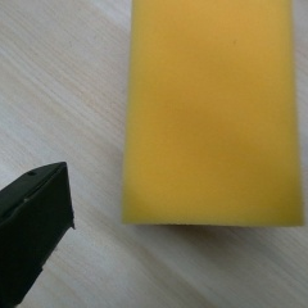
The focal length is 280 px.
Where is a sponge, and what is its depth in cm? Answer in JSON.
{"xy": [212, 108], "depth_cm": 10.6}
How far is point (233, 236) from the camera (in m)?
0.13
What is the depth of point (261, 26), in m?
0.11
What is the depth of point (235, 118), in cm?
10.5
